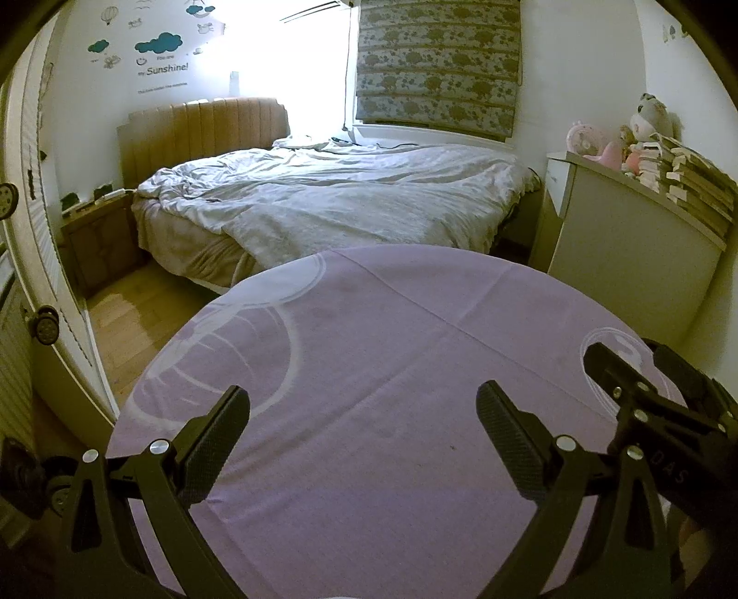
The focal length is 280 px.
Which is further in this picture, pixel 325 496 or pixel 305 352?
pixel 305 352

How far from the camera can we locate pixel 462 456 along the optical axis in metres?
0.15

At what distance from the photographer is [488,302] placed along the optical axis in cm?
28.8

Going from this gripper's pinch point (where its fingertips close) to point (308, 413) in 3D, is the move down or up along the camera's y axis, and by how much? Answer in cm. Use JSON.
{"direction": "down", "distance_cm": 3.5}

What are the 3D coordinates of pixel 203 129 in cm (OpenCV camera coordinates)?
(-123.8, -138.7, 163.7)

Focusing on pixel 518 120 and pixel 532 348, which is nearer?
pixel 532 348

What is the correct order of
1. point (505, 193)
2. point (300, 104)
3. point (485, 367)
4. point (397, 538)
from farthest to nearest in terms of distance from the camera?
point (300, 104)
point (505, 193)
point (485, 367)
point (397, 538)

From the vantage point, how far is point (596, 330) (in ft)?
0.82

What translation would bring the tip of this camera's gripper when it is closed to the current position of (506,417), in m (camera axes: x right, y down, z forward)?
(0.048, 0.002, -0.049)

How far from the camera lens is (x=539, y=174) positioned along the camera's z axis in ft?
4.66

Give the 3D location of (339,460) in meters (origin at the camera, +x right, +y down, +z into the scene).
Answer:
(-0.014, 0.091, 0.151)

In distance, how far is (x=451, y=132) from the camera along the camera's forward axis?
1.62 m

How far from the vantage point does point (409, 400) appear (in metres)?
0.19

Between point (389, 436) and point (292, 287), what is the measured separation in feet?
0.58

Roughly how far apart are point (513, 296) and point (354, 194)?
1.914 ft

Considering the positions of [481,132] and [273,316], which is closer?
[273,316]

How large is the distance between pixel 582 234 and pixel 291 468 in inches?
31.47

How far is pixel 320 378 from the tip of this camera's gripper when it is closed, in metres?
0.08

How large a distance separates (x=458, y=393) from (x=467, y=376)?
0.064ft

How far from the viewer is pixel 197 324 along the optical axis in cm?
22.8

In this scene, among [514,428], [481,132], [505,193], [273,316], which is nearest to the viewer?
[514,428]

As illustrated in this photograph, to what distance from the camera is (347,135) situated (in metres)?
2.08

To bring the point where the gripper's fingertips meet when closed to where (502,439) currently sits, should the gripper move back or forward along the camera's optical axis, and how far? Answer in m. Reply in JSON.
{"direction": "back", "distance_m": 0.048}

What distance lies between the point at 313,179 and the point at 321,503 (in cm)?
136.5

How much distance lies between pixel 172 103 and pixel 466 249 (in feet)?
7.50

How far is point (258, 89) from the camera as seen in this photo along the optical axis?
6.314ft

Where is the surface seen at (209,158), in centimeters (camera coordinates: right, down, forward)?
(-113.1, -109.9, 167.4)
